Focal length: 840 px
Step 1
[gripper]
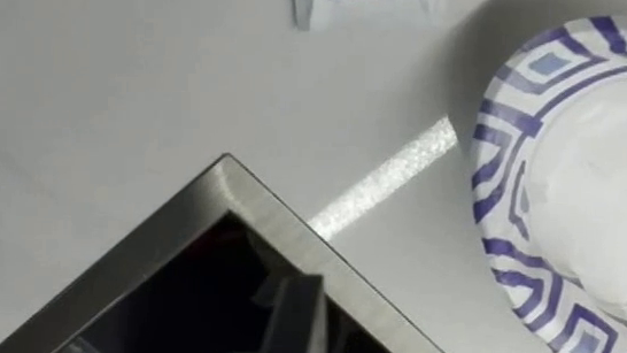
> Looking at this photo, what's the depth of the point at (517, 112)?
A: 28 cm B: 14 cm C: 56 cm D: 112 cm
A: 28 cm
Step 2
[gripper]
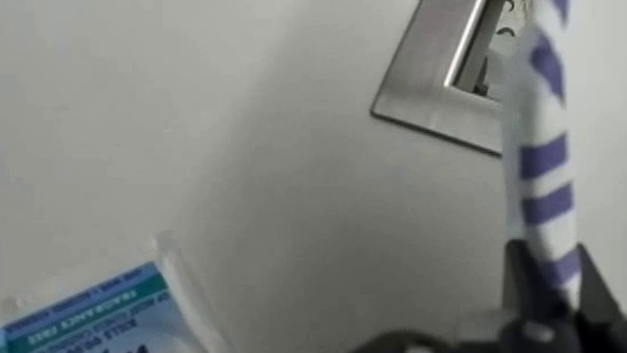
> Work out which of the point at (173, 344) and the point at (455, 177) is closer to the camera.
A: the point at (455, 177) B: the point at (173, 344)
B: the point at (173, 344)
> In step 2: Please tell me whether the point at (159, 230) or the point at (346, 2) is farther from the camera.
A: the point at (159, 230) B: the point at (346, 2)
B: the point at (346, 2)
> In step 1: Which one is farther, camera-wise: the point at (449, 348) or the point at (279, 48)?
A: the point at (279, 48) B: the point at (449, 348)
B: the point at (449, 348)
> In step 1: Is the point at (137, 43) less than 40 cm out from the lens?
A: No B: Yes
B: Yes
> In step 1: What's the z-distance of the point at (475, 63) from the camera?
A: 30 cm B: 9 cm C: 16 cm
A: 30 cm
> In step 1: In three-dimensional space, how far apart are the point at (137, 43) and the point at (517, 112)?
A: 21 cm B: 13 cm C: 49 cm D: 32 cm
B: 13 cm
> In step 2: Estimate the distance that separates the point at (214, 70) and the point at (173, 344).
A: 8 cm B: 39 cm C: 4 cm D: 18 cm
A: 8 cm
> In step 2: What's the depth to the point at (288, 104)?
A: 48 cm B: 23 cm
B: 23 cm
